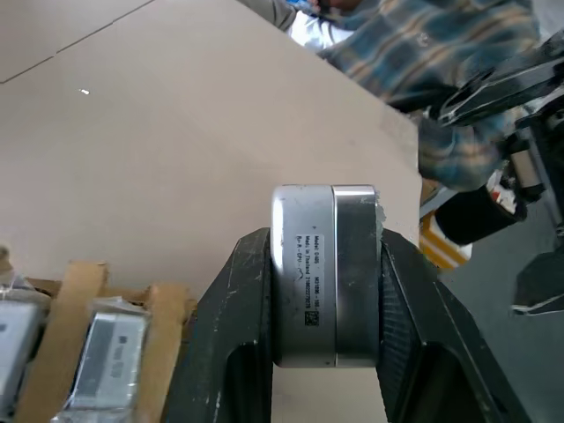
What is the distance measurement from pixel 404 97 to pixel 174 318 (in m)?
0.546

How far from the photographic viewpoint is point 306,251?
74mm

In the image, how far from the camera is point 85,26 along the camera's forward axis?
0.321 metres

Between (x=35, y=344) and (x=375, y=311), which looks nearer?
(x=375, y=311)

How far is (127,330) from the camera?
16.0 cm

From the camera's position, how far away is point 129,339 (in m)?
0.158

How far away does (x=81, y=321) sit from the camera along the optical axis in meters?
0.161

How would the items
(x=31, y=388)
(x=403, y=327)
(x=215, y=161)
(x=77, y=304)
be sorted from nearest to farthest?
(x=403, y=327) < (x=31, y=388) < (x=77, y=304) < (x=215, y=161)

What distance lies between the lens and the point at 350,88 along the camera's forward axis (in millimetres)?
501

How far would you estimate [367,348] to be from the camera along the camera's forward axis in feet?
0.232

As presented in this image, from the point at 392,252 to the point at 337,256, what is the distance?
12 mm

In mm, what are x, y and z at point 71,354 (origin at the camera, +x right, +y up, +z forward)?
(-94, -63, 153)

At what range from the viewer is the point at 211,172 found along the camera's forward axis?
0.290 m

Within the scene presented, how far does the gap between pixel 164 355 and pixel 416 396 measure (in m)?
0.138

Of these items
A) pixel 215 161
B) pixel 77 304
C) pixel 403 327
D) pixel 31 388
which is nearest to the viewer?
pixel 403 327

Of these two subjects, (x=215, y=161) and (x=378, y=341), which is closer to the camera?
(x=378, y=341)

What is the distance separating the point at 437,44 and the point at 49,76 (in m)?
0.601

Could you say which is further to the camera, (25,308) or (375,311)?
(25,308)

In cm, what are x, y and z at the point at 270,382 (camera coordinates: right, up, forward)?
(-0.2, -3.4, 6.8)

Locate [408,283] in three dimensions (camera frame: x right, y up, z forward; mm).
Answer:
(24, -13, 65)

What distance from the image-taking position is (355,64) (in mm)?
646
